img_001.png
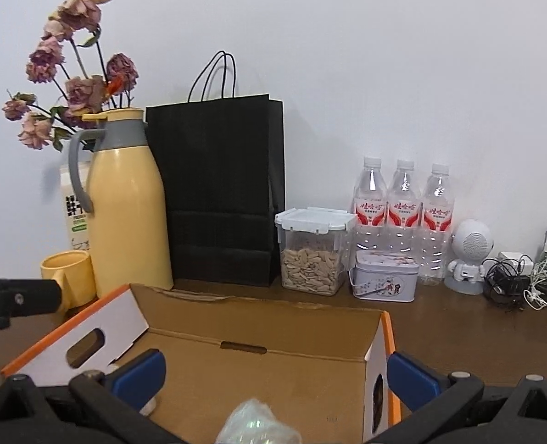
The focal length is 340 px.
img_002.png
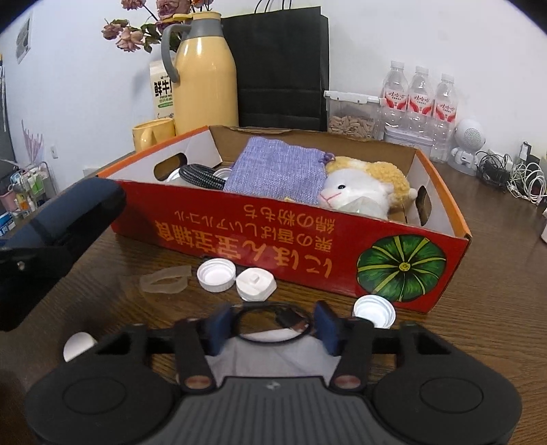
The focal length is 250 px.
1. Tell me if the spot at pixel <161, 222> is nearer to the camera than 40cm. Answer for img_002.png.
yes
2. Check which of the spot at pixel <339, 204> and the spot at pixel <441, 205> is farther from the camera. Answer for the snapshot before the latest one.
spot at pixel <339, 204>
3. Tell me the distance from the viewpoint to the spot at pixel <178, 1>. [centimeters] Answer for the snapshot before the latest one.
63.7
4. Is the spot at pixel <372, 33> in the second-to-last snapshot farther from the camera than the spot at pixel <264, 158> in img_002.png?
yes
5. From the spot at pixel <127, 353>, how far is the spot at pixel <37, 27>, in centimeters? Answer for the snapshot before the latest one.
101.2
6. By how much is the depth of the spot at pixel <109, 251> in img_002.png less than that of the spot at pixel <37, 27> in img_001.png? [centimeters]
50.5
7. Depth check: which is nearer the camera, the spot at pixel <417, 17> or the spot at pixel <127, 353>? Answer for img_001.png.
spot at pixel <127, 353>
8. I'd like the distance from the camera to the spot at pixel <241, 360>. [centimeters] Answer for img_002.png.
13.5
